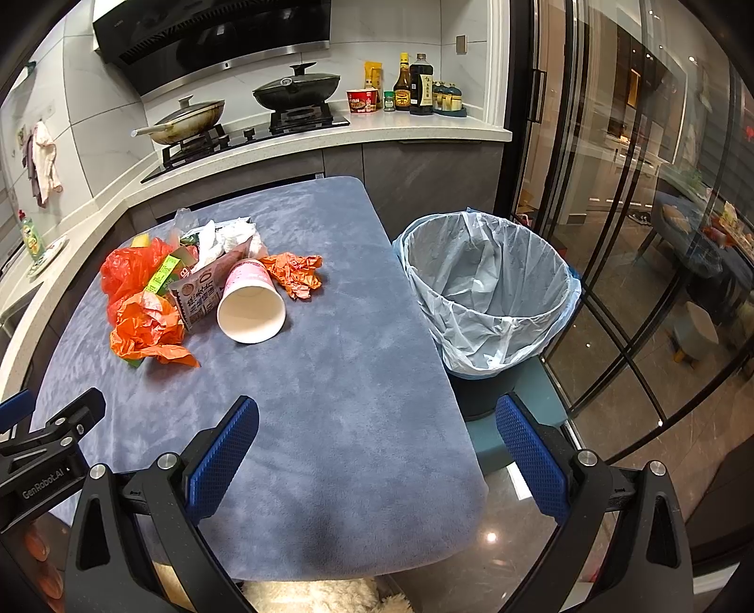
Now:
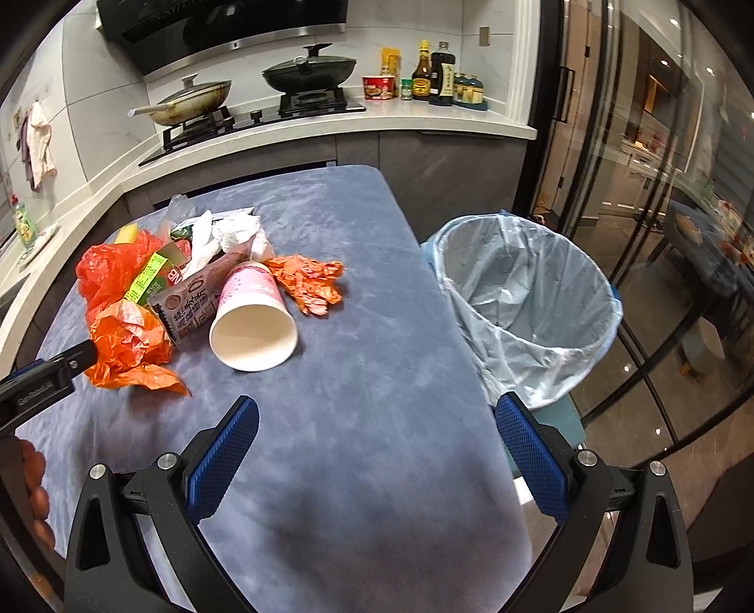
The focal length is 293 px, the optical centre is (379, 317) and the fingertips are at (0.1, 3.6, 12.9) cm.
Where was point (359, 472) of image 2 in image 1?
[332, 414]
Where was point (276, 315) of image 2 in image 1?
[269, 297]
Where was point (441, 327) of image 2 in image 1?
[402, 304]
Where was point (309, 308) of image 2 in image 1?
[296, 293]
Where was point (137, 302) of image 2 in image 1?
[156, 293]
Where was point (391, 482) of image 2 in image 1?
[358, 422]
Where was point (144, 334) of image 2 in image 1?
[162, 318]
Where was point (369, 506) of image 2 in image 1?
[339, 441]
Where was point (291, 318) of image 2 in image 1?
[281, 300]
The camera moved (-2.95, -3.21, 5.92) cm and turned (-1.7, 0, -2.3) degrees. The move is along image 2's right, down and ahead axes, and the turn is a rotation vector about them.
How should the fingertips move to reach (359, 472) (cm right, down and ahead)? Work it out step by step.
Match in image 1: (332, 414)
Lens distortion: too large to triangulate
Depth ~ 17.9 cm
Right of the camera ~ -1.3 cm
Down from the camera ~ 10.6 cm
Offset = (right, down, depth) - fingertips = (-1.3, 10.6, 17.9) - (0.1, 3.6, 12.9) = (-1.4, 7.0, 5.0) cm
If I closed now, would that point be between the fingertips? no
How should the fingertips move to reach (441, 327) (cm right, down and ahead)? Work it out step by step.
Match in image 1: (402, 304)
Lens distortion: small
Corrected for the turn = (402, 304) rotated by (1.7, 0, 2.3) degrees = (403, 296)
Disparity in x = 403 - 441 = -38 px
Pixels from centre = 403 - 379 = 24 px
Depth = (focal length * move right - pixels from centre * move ahead) / disparity = (293 * (-2.95) - 24 * 5.92) / (-38) = (-864.35 - 142.08) / (-38) = -1006.43 / (-38) = 26.5 cm
Right of the camera = (x - centre x) * depth / focal length = (441 - 379) * 26.5 / 293 = 5.6 cm
Down from the camera = (y - centre y) * depth / focal length = (327 - 317) * 26.5 / 293 = 0.9 cm
Offset = (right, down, depth) - fingertips = (5.6, 0.9, 26.5) - (0.1, 3.6, 12.9) = (5.5, -2.7, 13.6) cm
If I closed now, would that point be between the fingertips? no
